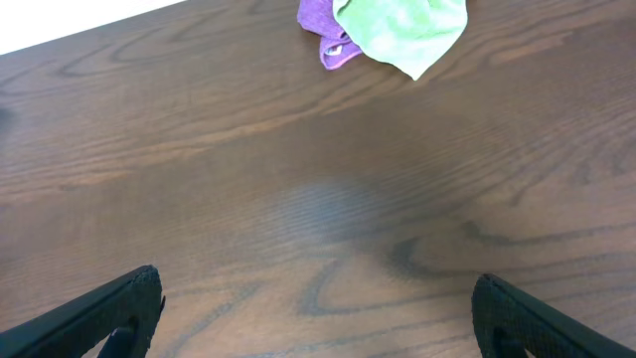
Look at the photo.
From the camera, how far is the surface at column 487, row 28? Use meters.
0.436 metres
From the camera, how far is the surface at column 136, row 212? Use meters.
0.373 metres
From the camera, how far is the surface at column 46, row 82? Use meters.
0.518 metres
